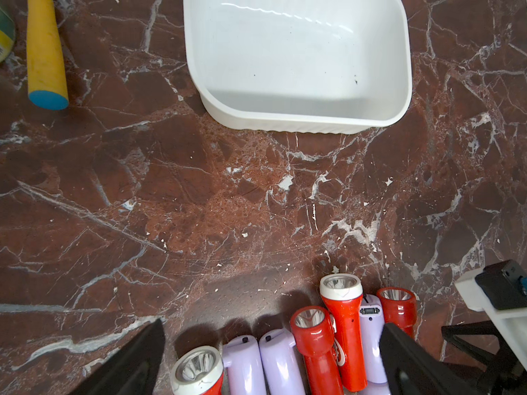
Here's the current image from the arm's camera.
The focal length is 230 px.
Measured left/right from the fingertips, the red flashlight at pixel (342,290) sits 3.1 inches to the right.
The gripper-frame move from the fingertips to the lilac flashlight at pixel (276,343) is 0.2 inches to the right, 5.7 inches down and 3.7 inches forward.
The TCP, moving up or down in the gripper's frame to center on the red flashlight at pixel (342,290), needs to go 4.1 inches down.
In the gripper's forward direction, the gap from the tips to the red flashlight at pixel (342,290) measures 4.8 inches.
